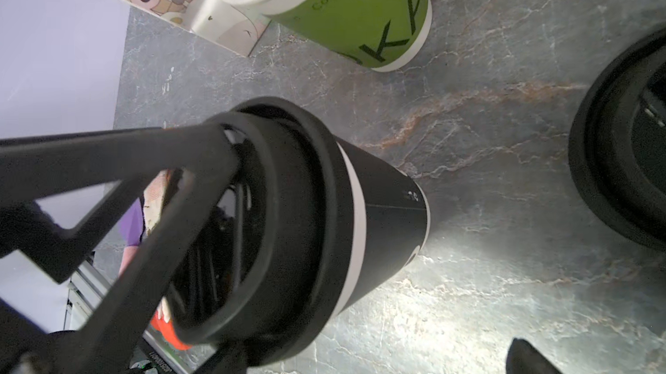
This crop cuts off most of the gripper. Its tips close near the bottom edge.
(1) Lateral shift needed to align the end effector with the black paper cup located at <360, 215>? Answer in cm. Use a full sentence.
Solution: Taken left-right from the claw, the black paper cup located at <360, 215> is located 0.5 centimeters left.
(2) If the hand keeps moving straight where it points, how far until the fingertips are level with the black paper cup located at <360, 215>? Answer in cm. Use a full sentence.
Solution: Measured along the approach axis, the fingertips are short of the black paper cup located at <360, 215> by 1.8 centimeters.
